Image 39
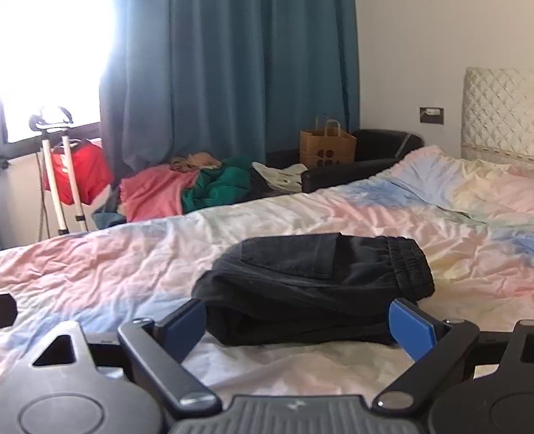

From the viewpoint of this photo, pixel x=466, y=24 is 1.14 metres away.
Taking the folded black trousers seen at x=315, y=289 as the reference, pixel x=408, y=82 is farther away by 1.21 metres.
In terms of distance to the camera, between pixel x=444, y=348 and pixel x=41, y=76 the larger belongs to pixel x=41, y=76.
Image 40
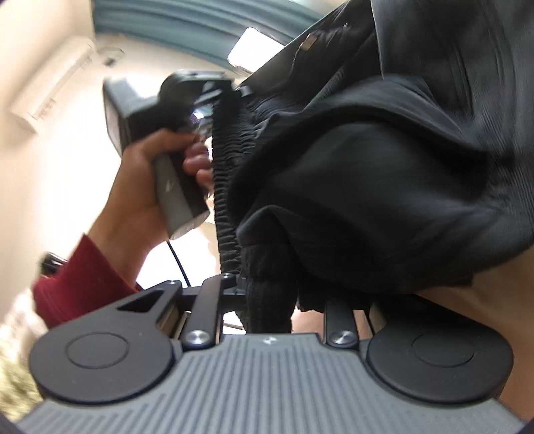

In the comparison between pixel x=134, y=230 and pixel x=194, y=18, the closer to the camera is pixel x=134, y=230.
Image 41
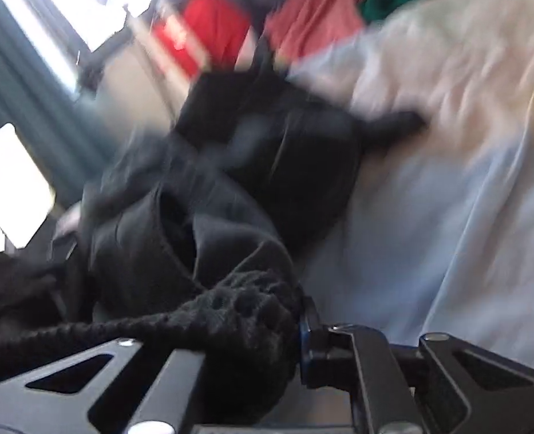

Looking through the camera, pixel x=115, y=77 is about 1.77 metres away.
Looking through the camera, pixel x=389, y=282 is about 0.28 metres away.
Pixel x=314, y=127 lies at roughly 0.37 metres from the camera.
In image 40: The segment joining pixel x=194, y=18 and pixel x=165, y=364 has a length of 2.03 metres.
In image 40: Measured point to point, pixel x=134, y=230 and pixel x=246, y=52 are 1.13 metres apart.
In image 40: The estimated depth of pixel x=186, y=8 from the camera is 1.28 metres.
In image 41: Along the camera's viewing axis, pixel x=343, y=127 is 0.38 metres out.
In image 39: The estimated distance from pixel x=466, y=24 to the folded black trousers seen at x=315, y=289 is 1.45 metres.
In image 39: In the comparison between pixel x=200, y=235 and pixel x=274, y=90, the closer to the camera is pixel x=200, y=235.
